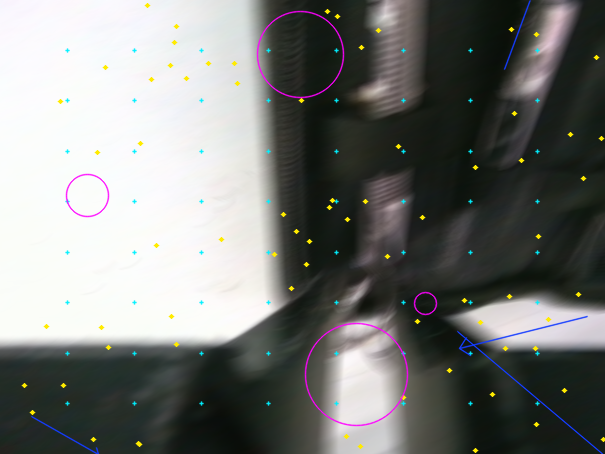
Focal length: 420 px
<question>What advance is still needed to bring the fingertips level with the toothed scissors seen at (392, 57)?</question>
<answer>0.4 in.</answer>
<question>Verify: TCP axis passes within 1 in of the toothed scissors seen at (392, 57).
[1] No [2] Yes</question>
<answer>[1] No</answer>
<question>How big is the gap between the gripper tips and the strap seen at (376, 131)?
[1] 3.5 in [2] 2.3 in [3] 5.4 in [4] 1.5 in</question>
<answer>[2] 2.3 in</answer>
